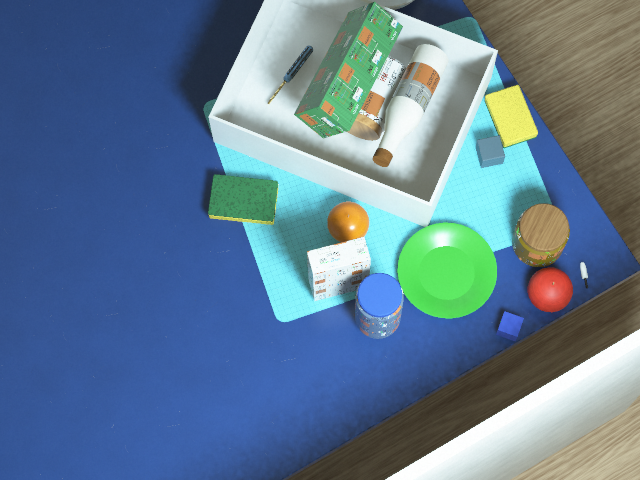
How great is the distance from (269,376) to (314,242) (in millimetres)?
244

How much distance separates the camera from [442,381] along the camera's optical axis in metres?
2.671

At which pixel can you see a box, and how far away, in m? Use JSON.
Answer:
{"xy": [338, 268], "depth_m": 2.554}

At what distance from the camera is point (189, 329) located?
2.701 m

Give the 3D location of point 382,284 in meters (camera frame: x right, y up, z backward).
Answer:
(0.100, -0.071, -2.561)

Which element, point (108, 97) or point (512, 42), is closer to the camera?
point (108, 97)

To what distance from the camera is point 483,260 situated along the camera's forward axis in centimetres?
271.6

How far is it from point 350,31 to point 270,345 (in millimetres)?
542

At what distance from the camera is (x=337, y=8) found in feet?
9.219

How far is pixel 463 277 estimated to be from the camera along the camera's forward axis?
271.7 centimetres

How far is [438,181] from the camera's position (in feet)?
8.674

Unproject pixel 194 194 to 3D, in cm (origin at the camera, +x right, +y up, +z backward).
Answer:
(-21.6, 7.8, -277.0)

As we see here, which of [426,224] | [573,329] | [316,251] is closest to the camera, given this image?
[316,251]

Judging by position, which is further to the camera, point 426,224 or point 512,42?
point 512,42

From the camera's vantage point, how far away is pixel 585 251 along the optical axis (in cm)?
273.3

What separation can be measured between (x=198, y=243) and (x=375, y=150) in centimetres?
34.6

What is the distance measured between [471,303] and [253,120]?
498 millimetres

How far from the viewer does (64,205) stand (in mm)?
2766
